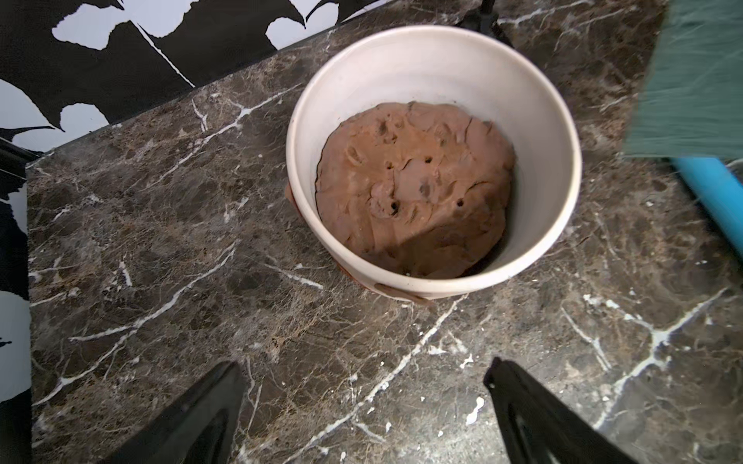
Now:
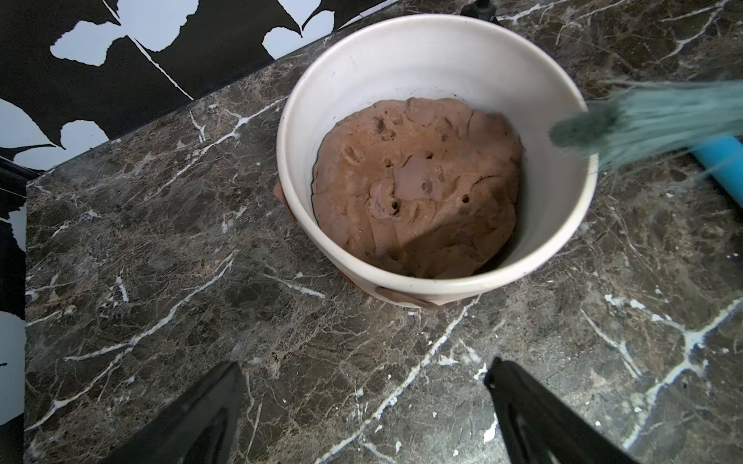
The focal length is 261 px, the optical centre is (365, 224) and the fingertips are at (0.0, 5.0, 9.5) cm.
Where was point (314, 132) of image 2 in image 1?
[320, 132]
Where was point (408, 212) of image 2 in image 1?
[406, 213]
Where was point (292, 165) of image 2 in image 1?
[300, 163]
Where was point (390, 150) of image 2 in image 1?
[391, 153]
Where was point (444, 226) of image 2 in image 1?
[439, 227]
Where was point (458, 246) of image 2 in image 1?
[451, 247]
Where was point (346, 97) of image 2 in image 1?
[351, 99]
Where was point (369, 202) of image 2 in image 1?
[370, 202]
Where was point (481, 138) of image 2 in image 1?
[478, 145]
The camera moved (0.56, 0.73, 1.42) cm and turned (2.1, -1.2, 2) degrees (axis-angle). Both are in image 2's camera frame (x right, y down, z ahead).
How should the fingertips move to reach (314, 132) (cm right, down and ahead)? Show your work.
Same point in image 1: (320, 132)
Lens distortion: small, but non-square pixels can throw off triangulation
Depth ≈ 22.8 cm
Right of the camera ≈ -4.4 cm
Down from the camera ≈ -7.5 cm
Offset = (right, down, depth) − fingertips = (-4.4, -7.5, 22.8) − (0.0, 5.0, 9.5) = (-4.4, -12.5, 13.3) cm
Between the fingers? no
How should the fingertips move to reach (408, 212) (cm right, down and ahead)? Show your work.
Same point in image 1: (406, 213)
Lens distortion: small
Without the rotation = (406, 213) rotated by (-2.1, 1.2, -2) degrees = (411, 221)
Parallax in y = 221 − 212 = 9 px, too small to triangulate
Depth ≈ 21.6 cm
Right of the camera = (x − centre x) × depth / focal length = (408 − 365) × 21.6 / 261 = 3.6 cm
Down from the camera = (y − centre y) × depth / focal length = (212 − 224) × 21.6 / 261 = -1.0 cm
Offset = (right, down, depth) − fingertips = (3.6, -1.0, 21.6) − (0.0, 5.0, 9.5) = (3.6, -6.0, 12.1) cm
Between the fingers? no
